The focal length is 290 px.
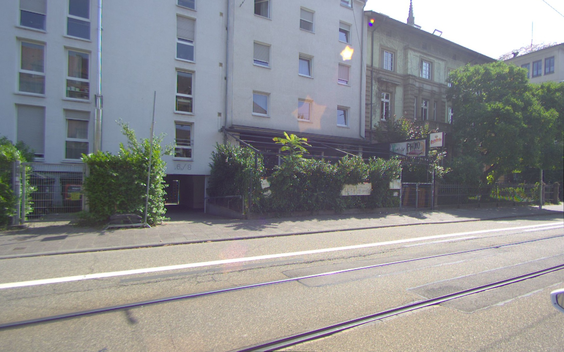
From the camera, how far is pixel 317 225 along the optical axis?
10085 mm

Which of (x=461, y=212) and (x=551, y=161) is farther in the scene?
(x=551, y=161)

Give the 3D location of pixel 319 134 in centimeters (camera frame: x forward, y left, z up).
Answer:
(1874, -231, 270)

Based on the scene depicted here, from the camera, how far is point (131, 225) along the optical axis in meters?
8.52

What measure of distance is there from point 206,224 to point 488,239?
8184 mm

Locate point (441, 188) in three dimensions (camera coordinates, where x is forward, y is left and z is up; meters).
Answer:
(18.62, -10.15, -0.65)

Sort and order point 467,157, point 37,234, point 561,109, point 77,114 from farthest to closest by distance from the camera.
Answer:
point 561,109, point 467,157, point 77,114, point 37,234

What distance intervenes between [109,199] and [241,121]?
30.8 ft

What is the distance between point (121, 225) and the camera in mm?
8443

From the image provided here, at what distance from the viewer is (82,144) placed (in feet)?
44.2

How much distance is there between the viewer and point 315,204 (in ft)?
40.4

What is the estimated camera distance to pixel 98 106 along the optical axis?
1351cm

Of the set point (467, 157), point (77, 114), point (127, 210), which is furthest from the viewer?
point (467, 157)

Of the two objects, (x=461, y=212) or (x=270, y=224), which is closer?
(x=270, y=224)

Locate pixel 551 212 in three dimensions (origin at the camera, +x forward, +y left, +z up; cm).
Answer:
(1617, -1492, -186)

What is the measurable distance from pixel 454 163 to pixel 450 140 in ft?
10.1

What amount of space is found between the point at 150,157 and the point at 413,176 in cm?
1534

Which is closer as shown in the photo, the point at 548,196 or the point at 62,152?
the point at 62,152

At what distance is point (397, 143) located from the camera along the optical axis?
716 inches

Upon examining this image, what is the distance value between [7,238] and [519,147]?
26805 millimetres

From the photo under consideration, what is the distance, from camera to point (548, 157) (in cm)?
1932

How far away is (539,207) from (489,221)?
33.6 feet

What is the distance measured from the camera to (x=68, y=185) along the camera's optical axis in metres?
10.9
